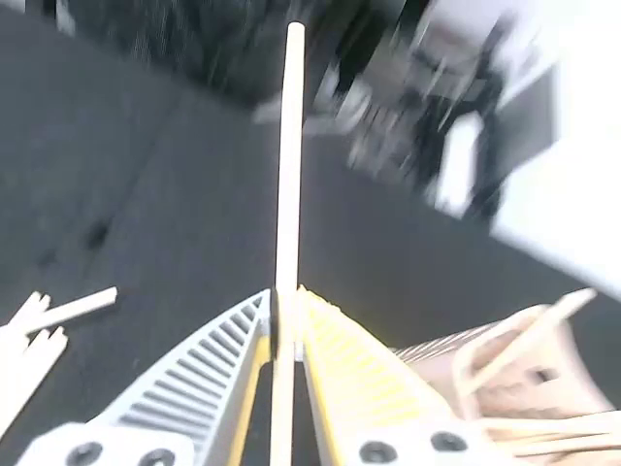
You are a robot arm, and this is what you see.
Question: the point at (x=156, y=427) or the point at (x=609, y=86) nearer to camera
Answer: The point at (x=156, y=427)

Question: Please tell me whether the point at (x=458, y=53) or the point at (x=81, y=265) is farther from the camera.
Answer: The point at (x=458, y=53)

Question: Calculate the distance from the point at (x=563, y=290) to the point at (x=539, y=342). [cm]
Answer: 25.9 centimeters

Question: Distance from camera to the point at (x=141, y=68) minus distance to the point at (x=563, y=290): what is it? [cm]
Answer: -8.0 centimeters

